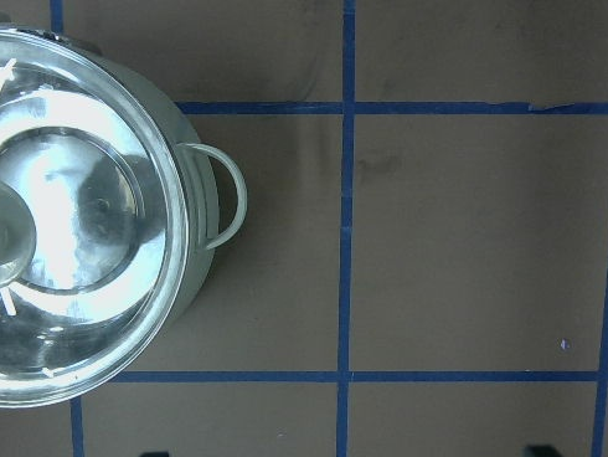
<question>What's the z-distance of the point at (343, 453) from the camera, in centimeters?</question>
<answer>about 53 cm</answer>
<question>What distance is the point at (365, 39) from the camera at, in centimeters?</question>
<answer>about 48 cm</answer>
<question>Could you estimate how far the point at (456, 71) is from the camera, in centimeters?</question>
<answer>about 49 cm</answer>
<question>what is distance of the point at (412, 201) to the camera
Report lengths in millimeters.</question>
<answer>about 500 mm</answer>
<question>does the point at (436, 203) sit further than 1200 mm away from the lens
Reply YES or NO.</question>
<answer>NO</answer>
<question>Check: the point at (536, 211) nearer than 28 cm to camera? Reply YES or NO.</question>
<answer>NO</answer>
